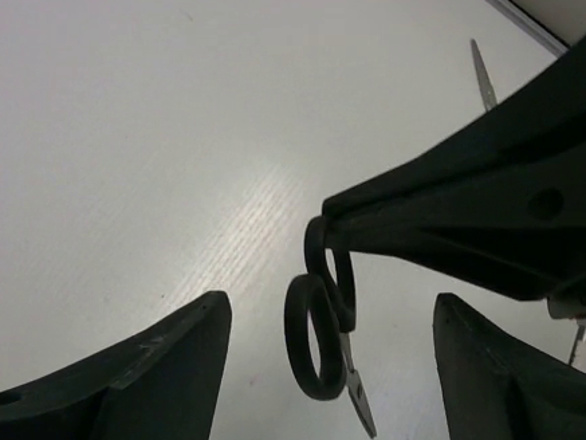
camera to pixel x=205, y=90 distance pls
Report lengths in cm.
Around 46.7 cm

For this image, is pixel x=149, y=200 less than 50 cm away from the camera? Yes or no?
Yes

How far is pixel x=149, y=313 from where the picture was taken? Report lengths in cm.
Around 39.4 cm

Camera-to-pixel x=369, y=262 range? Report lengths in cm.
Around 45.5 cm

